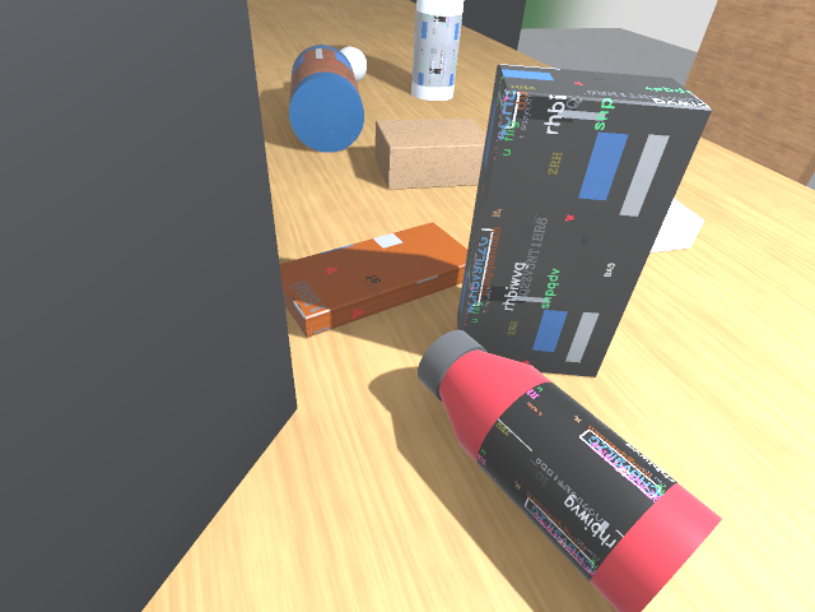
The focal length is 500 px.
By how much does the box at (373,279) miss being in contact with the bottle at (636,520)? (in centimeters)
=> about 6.2 cm
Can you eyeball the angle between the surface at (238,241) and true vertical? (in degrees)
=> about 0 deg
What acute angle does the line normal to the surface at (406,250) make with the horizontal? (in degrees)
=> about 90 deg
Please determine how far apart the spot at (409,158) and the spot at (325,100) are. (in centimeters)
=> about 9.9 cm
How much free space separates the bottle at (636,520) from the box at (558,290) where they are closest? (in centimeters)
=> about 0.7 cm
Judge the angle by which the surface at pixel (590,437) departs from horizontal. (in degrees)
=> about 2 deg
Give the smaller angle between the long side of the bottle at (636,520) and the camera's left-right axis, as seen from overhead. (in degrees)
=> about 53 deg
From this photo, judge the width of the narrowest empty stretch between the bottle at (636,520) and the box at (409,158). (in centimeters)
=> about 20.4 cm
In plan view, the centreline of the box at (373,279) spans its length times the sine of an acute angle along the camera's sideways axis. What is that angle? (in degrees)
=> about 55 deg
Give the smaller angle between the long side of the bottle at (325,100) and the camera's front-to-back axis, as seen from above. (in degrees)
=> about 12 deg
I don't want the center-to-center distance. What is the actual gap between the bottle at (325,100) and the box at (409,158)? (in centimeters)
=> about 1.8 cm
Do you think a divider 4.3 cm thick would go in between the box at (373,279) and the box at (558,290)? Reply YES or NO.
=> NO
